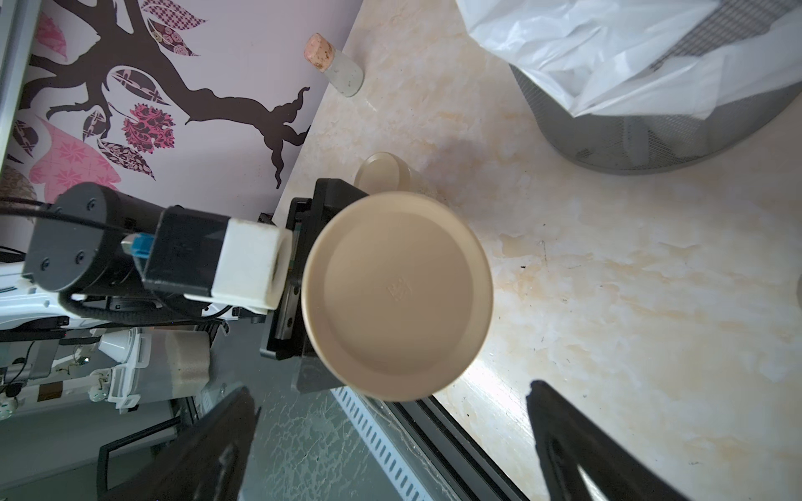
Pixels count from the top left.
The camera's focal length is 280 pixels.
Question: what's the in-plane offset to the lid at x=397, y=287 from the tool tip's line
Answer: right 0.001 m, up 0.022 m

Question: How far left or right should I steer the arm to line up with the white bag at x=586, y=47?
Answer: right 0.090 m

Question: 0.014 m forward along the gripper axis — would that still leave it short of the lid at x=397, y=287?
Answer: yes

Question: Find the depth of the white bag.
Answer: 0.131 m

